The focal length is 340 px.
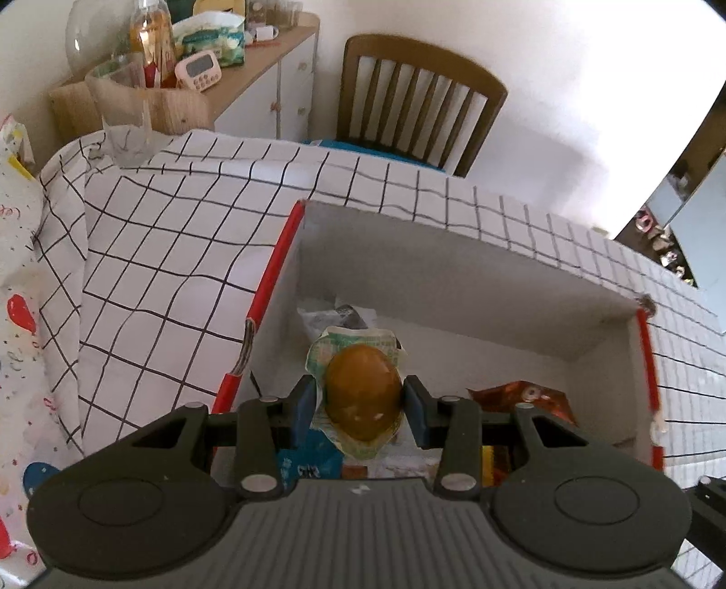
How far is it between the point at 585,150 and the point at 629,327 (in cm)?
94.9

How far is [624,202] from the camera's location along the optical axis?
93.3 centimetres

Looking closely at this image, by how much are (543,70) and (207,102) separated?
2.792ft

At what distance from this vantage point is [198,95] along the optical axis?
33.0 cm

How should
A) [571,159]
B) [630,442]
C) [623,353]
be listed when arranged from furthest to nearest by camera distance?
[571,159] → [623,353] → [630,442]

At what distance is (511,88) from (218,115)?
0.790 meters

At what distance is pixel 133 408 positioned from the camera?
0.659ft

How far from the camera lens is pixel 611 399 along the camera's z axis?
0.204m

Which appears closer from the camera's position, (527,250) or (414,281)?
(414,281)

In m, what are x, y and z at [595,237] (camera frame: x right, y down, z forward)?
(0.336, -0.092, 0.393)

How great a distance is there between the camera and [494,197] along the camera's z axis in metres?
0.384

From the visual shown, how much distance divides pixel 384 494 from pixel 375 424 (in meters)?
0.061

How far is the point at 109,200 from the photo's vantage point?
0.282 m

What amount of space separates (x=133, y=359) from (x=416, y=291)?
0.224m

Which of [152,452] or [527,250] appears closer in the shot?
[152,452]

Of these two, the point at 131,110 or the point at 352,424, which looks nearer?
the point at 352,424

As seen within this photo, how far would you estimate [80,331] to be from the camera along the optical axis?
0.220 m

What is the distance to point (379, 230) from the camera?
203 mm

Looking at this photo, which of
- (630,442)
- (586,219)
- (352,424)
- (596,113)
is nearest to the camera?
(352,424)

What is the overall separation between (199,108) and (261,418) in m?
0.416

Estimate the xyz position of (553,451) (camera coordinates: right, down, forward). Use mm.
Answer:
(44, 34, 63)

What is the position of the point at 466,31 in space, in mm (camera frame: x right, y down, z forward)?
(274, -693, 630)

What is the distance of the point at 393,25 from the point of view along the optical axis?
656 millimetres
